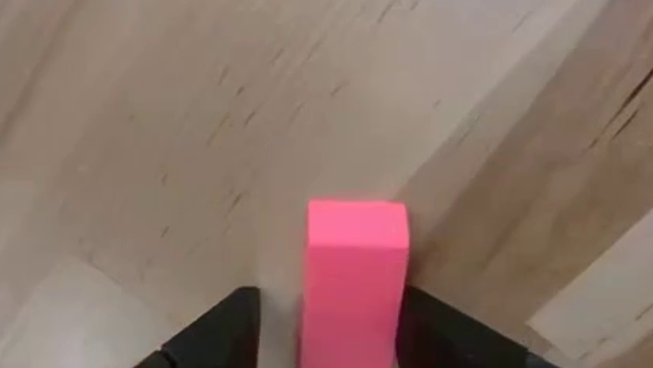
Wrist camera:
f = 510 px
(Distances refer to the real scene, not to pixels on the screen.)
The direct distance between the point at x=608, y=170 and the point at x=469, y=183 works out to 3cm.
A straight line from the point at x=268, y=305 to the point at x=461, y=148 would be 5cm long.
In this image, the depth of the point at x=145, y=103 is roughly 10cm.
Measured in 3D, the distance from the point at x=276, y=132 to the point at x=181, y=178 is 2cm.
